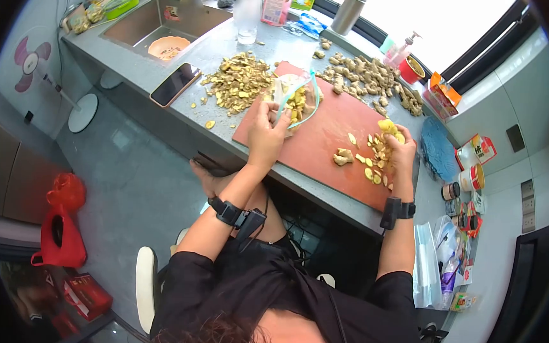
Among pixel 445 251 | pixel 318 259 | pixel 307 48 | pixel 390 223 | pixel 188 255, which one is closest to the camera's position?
pixel 188 255

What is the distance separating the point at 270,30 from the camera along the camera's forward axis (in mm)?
574

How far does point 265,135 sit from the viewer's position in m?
0.333

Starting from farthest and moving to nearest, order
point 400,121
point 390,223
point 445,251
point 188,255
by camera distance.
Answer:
point 400,121
point 445,251
point 390,223
point 188,255

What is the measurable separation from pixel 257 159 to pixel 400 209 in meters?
0.314

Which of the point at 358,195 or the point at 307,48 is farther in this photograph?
the point at 307,48

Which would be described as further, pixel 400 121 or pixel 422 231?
pixel 400 121

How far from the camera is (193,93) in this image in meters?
0.443

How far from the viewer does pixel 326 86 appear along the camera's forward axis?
51.9cm

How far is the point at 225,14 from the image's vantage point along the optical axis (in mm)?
640

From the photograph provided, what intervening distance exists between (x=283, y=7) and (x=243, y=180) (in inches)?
24.36

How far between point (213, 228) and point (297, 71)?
1.528 feet

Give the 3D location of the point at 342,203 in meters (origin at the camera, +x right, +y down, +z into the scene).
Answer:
(0.161, 0.077, 0.443)

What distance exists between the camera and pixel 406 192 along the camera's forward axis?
0.347 metres

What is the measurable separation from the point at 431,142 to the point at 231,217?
2.565 ft

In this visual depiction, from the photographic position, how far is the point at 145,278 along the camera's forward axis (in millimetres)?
437

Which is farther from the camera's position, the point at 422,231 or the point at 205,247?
the point at 422,231

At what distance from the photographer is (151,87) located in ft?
1.380

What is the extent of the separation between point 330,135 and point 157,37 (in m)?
1.038

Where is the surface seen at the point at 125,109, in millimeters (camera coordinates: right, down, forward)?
(-1066, -430, 1043)

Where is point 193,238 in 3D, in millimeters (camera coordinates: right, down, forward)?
(-144, 119, 311)

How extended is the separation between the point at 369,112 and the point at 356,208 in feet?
0.982

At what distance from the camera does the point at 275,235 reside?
54.9 cm
